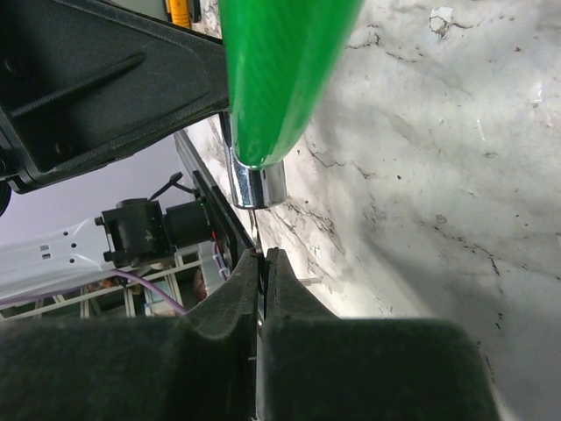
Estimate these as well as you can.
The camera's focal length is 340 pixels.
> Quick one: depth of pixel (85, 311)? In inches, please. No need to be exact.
103 inches.
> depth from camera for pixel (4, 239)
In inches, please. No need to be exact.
26 inches.
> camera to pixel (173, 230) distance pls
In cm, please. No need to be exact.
47 centimetres.
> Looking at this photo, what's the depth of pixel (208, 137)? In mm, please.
415 millimetres.
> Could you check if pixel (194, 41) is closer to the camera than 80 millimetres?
No.
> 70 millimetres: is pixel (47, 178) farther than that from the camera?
Yes.
